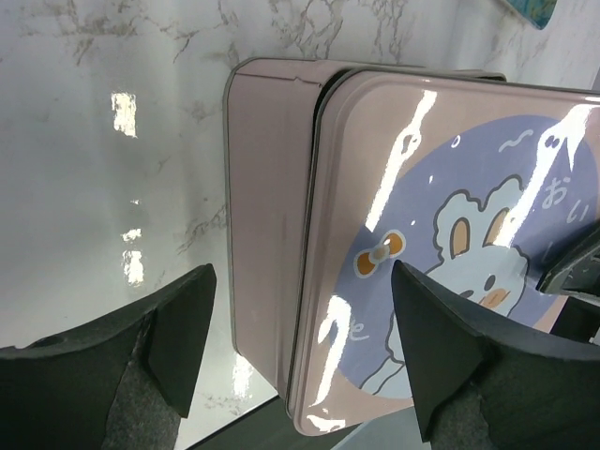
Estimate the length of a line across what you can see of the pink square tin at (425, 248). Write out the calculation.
True span ≈ 18.3 cm
Edge pixels: (229, 246), (559, 251)
Apparent span = √((559 - 229)² + (251 - 246)²) = 330 px
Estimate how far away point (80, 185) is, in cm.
14.0
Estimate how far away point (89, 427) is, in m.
0.067
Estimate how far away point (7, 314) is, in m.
0.138
